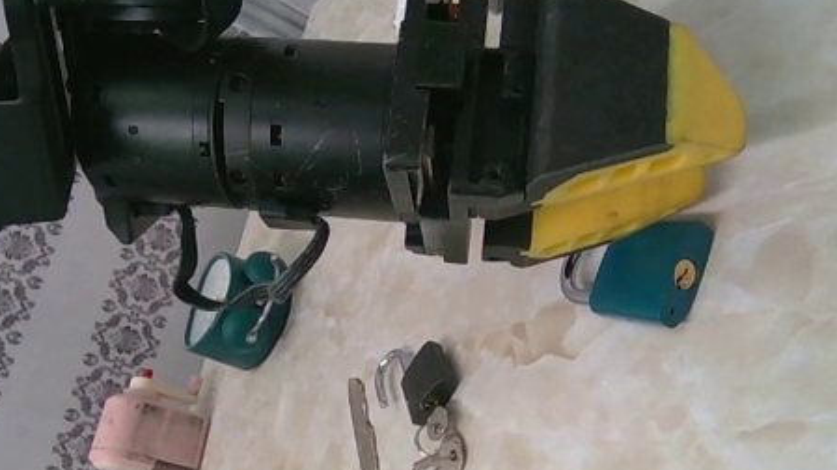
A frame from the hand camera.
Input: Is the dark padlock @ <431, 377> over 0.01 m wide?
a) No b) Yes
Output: b
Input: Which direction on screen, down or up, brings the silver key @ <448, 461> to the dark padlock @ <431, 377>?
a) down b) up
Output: b
